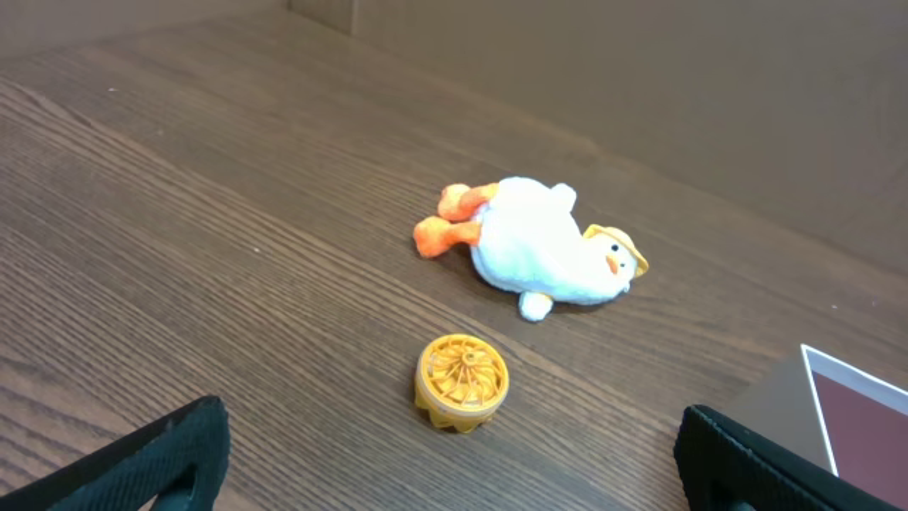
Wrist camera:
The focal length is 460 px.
- Sorting by position in the frame with the highest in the image listed first, which of the yellow round toy or the white plush duck comes first?
- the white plush duck
- Gripper yanks the white plush duck sideways, camera view: which way does it go, left or right?
- left
